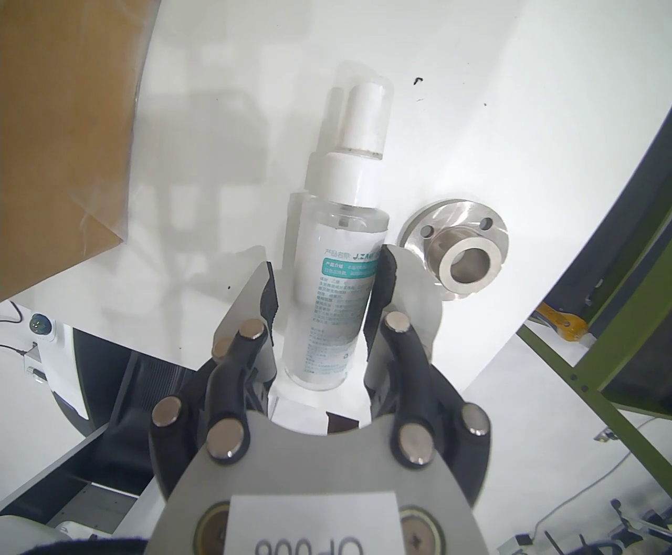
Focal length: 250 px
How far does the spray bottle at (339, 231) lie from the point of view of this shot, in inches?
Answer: Around 4 inches.
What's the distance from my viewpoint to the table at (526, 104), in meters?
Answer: Around 0.11 meters.
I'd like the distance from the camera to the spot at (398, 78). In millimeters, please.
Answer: Around 108 millimeters.
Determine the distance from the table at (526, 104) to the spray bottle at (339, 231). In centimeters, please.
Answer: Around 11 centimeters.
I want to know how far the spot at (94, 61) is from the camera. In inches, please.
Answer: Around 3 inches.
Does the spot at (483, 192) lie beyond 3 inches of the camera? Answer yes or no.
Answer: Yes.
